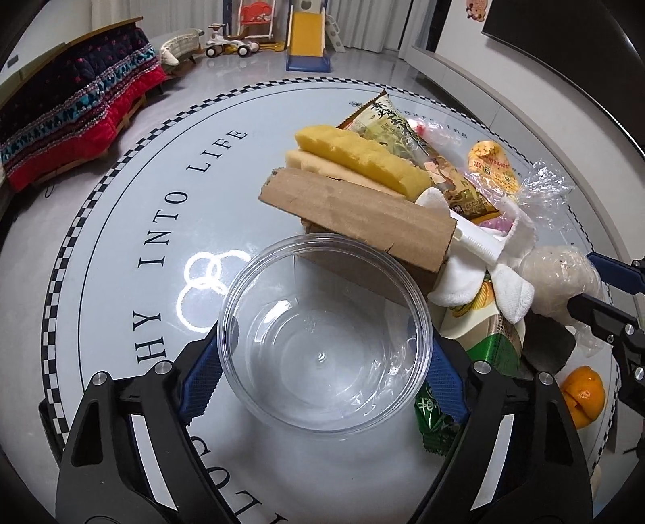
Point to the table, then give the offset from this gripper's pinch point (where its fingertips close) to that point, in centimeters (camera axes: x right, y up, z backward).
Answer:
[133, 225], offset (-16.3, 6.2, -3.6)

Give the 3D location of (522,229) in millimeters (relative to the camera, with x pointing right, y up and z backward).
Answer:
(129, 18, -124)

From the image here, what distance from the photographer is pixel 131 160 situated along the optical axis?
0.209 meters

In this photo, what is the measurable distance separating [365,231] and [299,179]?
4.6 cm

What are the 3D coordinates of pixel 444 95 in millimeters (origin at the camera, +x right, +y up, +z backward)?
(1151, 1553, -1828)

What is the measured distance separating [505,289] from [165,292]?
20.3 cm

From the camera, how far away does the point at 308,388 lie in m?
0.121

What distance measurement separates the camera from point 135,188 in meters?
0.188

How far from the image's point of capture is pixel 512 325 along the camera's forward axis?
3.89 inches

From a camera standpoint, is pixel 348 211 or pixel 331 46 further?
pixel 331 46

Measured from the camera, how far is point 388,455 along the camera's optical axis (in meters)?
0.109

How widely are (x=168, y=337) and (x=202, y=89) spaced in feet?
5.978

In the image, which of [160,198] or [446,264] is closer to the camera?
[446,264]

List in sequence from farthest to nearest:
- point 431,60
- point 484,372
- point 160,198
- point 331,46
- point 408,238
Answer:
point 331,46 → point 431,60 → point 160,198 → point 408,238 → point 484,372

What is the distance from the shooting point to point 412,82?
1.891 metres

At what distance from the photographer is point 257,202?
196mm

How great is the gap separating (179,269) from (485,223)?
0.216m

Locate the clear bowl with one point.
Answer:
(325, 351)

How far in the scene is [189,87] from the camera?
130.6 cm
